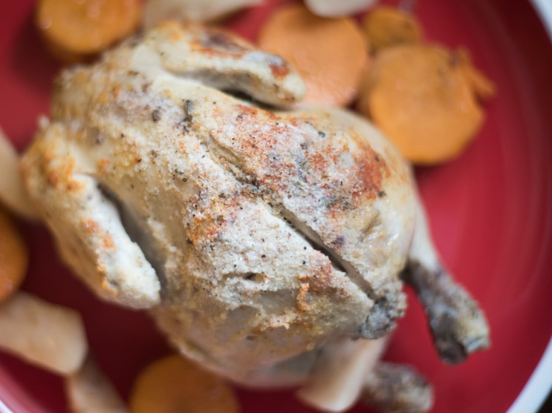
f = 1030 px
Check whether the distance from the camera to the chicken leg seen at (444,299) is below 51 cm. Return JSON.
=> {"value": true}
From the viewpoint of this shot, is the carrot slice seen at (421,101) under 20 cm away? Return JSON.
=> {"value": false}
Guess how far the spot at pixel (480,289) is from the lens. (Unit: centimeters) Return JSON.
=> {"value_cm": 36.0}
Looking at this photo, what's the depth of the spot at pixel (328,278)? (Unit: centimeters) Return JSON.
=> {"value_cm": 29.2}
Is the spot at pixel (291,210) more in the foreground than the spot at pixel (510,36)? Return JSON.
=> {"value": true}
